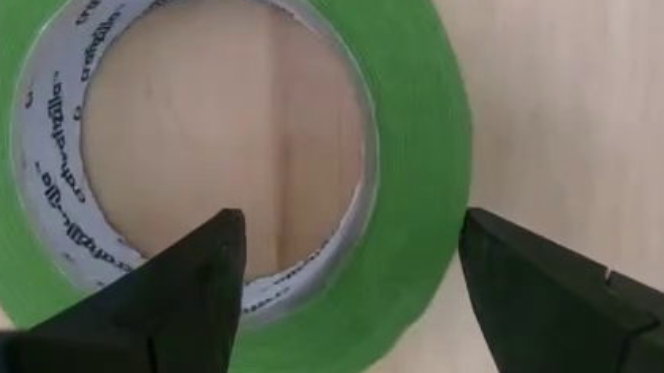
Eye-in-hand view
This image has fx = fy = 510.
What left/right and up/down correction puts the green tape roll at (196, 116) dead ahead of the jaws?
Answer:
left 1.5 inches, then up 0.7 inches
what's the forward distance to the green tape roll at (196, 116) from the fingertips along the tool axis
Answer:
1.1 inches
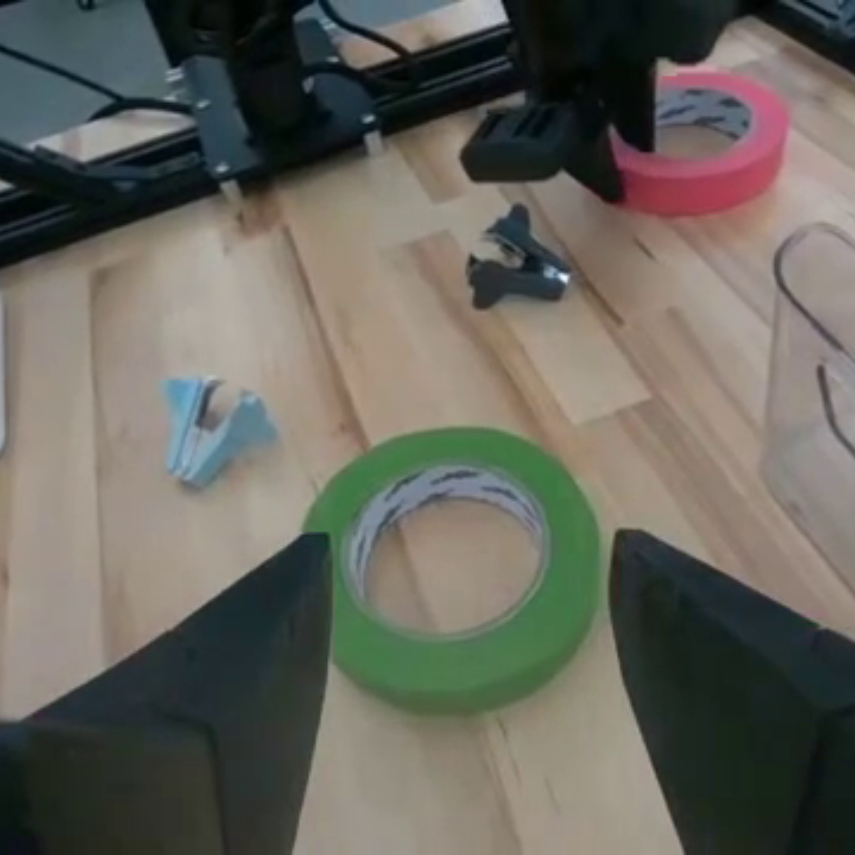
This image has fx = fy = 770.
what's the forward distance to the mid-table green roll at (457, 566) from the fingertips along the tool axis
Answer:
7.5 inches
